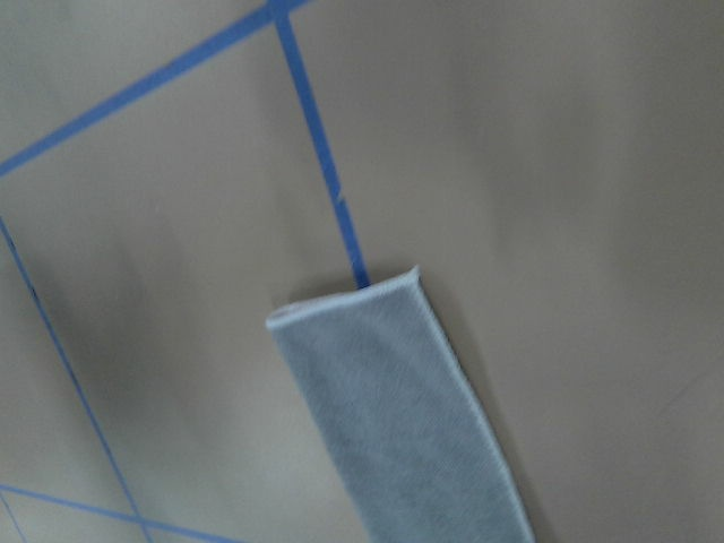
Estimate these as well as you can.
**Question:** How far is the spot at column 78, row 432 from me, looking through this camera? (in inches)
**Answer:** 22.8 in

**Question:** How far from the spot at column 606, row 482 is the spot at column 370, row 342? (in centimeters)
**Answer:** 15.4 cm

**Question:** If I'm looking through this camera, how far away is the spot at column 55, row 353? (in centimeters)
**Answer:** 54.5 cm

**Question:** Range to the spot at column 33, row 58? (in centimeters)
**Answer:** 40.8 cm

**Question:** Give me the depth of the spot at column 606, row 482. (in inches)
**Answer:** 11.3 in

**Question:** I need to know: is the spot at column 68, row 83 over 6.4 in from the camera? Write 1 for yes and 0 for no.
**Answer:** 1

